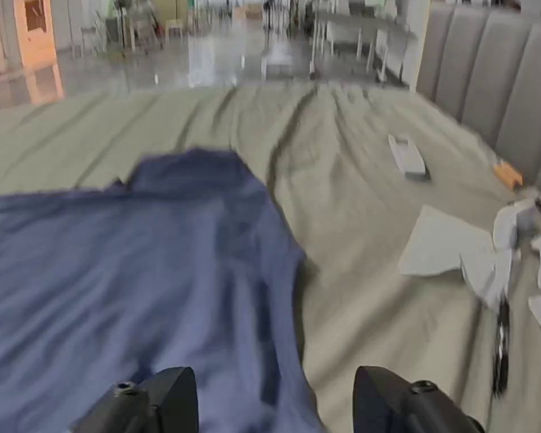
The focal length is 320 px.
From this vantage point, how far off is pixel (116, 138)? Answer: Somewhere near 62.7 cm.
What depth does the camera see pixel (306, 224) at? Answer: It's roughly 41.0 cm from the lens.
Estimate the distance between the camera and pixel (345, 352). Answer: The camera is 26.7 cm from pixel (345, 352).
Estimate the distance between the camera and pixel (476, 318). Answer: It's 28.7 cm away.
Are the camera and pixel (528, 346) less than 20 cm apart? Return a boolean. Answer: False
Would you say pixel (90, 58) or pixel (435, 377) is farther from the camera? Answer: That's pixel (90, 58).
